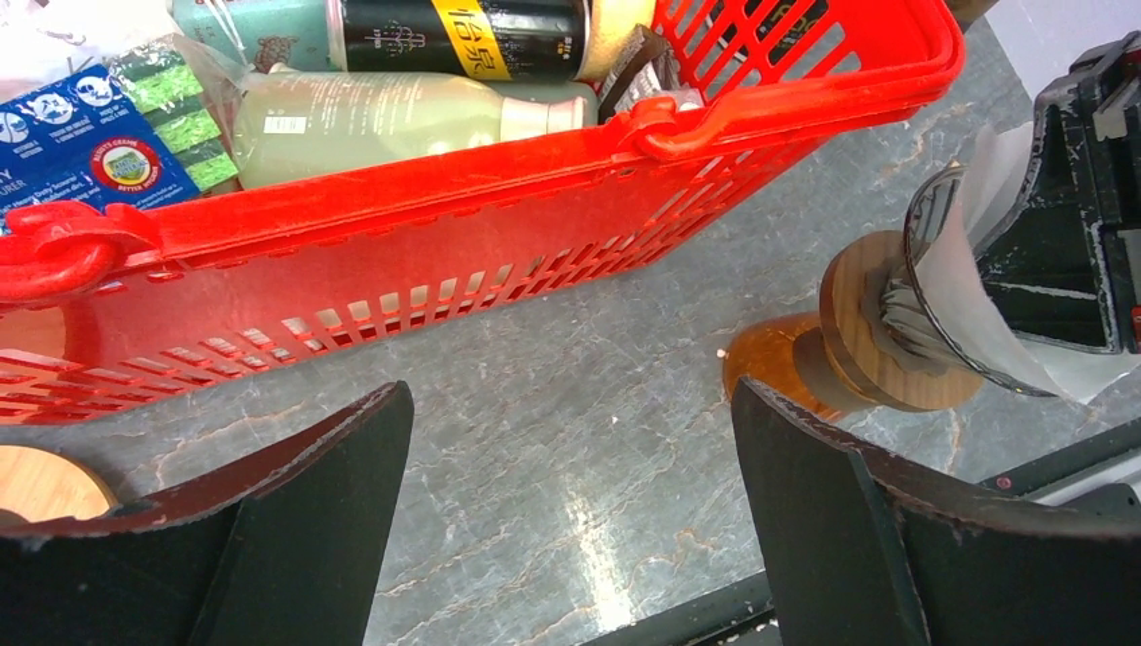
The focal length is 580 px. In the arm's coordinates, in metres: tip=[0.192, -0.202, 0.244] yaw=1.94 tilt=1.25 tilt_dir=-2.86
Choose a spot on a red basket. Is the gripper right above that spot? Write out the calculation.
Red basket: at (172, 299)
Going straight down, the gripper lands at: (482, 481)
Error right in the picture: about -0.122 m
Error up in the picture: about 0.041 m
Picture right, in the arm's axes = (cos(yaw), sin(yaw)) = (cos(1.94), sin(1.94)) = (-0.361, 0.933)
Picture up, in the arm's axes = (-sin(yaw), cos(yaw)) = (-0.933, -0.361)
Move = error right * picture right + error up * picture up = -0.122 * (-0.361, 0.933) + 0.041 * (-0.933, -0.361) = (0.006, -0.129) m
Target = tip + move = (0.192, -0.202) + (0.006, -0.129) = (0.198, -0.331) m
Distance to move = sqrt(0.006^2 + (-0.129)^2) = 0.129 m
Lined up (within 0.02 m)? 0.129 >= 0.02, so no
